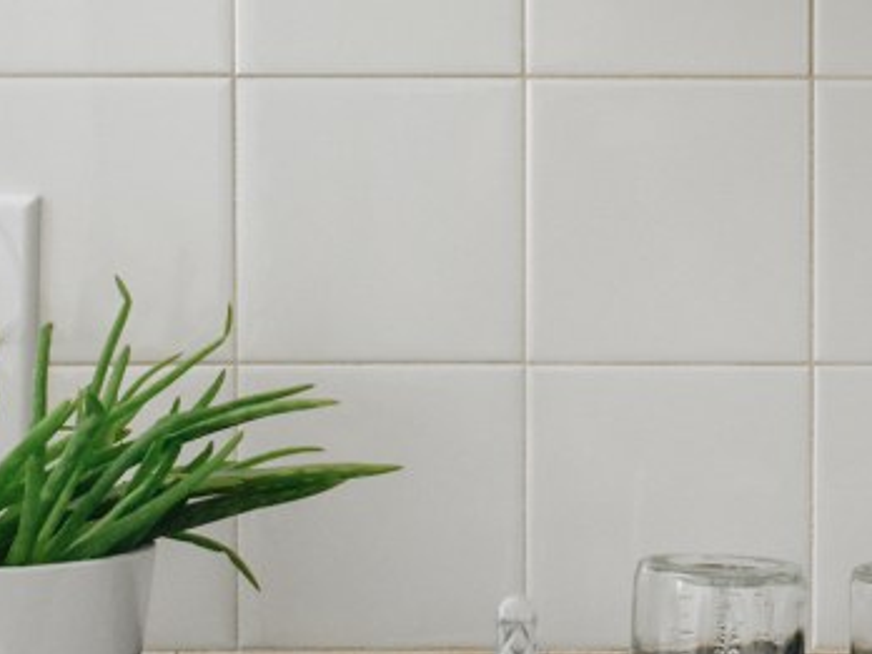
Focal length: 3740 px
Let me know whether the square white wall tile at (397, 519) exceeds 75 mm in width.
Yes.
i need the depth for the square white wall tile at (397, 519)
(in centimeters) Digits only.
138
